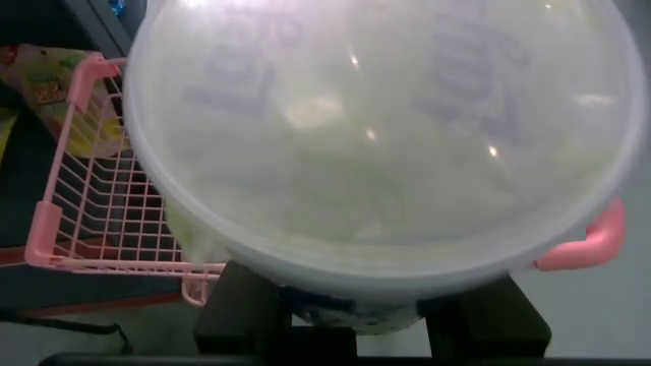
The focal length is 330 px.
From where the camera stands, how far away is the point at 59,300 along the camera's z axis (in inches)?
36.02

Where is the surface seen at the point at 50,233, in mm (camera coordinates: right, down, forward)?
(-326, 57, 403)

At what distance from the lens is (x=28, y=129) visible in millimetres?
673

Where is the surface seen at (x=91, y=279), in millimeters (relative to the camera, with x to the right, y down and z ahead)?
(-642, 258, 932)

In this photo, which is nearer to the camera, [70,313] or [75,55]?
[75,55]

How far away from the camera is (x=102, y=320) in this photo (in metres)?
0.99

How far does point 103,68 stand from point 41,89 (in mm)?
146

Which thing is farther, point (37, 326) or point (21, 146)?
point (37, 326)

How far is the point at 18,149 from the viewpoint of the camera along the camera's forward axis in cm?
65.6

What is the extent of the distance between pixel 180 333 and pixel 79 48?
2.701 ft

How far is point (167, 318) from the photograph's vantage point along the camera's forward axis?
1.03 m

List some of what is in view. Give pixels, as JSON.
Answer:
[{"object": "lid", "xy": [375, 132]}]

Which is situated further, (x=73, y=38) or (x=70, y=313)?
(x=70, y=313)

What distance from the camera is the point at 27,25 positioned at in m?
0.51

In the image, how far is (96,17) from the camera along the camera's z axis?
540mm

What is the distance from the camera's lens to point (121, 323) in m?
1.01

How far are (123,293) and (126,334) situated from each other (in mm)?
161

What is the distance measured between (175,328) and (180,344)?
0.154ft
